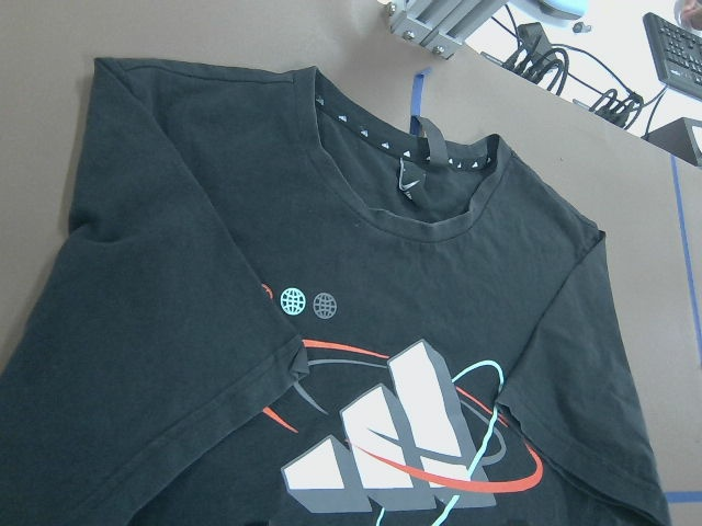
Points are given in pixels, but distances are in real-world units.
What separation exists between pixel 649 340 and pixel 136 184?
0.50m

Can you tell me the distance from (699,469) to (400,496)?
1.187 ft

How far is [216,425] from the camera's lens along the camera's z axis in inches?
11.47

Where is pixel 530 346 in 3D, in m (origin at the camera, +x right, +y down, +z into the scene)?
(0.149, 0.067, 0.425)

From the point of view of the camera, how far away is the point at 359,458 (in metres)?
0.33

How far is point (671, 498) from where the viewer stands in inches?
18.75

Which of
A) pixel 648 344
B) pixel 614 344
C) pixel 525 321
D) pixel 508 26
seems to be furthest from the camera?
pixel 508 26

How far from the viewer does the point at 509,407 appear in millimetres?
396

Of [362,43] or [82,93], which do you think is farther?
[362,43]

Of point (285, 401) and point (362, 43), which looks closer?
point (285, 401)

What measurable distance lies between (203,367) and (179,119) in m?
0.16

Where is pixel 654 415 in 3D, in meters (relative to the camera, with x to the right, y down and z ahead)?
(0.293, 0.145, 0.493)

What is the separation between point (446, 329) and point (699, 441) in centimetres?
33.7

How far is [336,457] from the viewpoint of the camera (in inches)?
12.69

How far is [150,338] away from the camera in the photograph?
11.23 inches

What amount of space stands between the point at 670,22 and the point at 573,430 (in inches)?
37.35

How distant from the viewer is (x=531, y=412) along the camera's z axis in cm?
40.7

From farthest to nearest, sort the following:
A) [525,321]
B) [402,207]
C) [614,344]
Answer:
[614,344] > [525,321] > [402,207]

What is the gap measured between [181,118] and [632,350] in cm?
45.9

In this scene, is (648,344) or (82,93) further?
(648,344)

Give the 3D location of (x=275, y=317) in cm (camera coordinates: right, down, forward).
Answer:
(-4.8, 3.3, 32.4)

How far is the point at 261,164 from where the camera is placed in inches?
13.63

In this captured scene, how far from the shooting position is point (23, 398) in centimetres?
24.7
